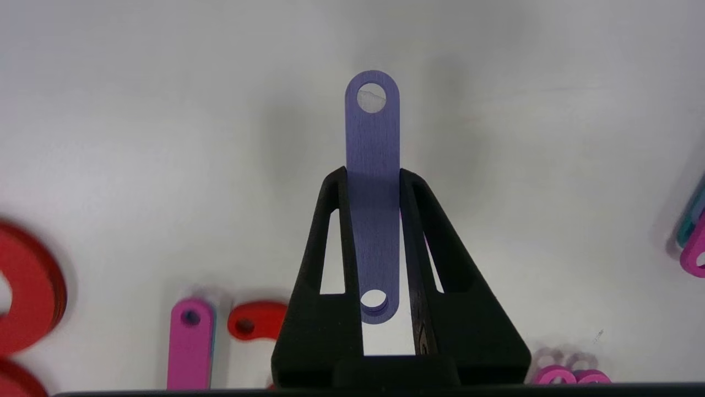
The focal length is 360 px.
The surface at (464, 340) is 10.8 centimeters above the work surface.
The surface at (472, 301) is 10.0 centimeters above the work surface.
